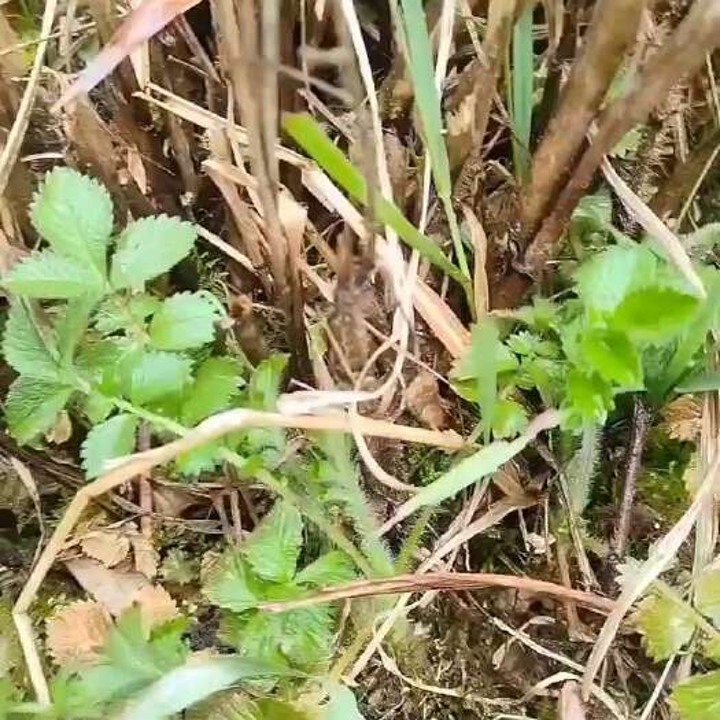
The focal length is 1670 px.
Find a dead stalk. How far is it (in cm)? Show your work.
Position in the image: (442, 583)
Edges: (261, 605), (609, 600)
Apparent size = sqrt((609 - 261)**2 + (605 - 600)**2) = 348 px
Actual size ~ 10.6 cm
Depth = focal length * actual size / apparent size = 1670 * 10.6 / 348 = 50.9 cm
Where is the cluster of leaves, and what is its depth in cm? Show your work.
Position in the image: (276, 584)
Edges: (265, 517), (290, 667)
Apparent size = sqrt((290 - 265)**2 + (667 - 517)**2) = 152 px
Actual size ~ 4.6 cm
Depth = focal length * actual size / apparent size = 1670 * 4.6 / 152 = 50.5 cm
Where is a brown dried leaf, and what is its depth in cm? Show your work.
Position in the image: (107, 583)
Edges: (65, 564), (135, 595)
Apparent size = sqrt((135 - 65)**2 + (595 - 564)**2) = 77 px
Actual size ~ 2.6 cm
Depth = focal length * actual size / apparent size = 1670 * 2.6 / 77 = 56.4 cm
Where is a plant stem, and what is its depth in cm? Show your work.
Position in the image: (269, 483)
Edges: (115, 398), (376, 573)
Apparent size = sqrt((376 - 115)**2 + (573 - 398)**2) = 314 px
Actual size ~ 9.7 cm
Depth = focal length * actual size / apparent size = 1670 * 9.7 / 314 = 51.6 cm
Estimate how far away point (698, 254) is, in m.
0.528
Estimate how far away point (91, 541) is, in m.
0.554
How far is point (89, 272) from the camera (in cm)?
49.4
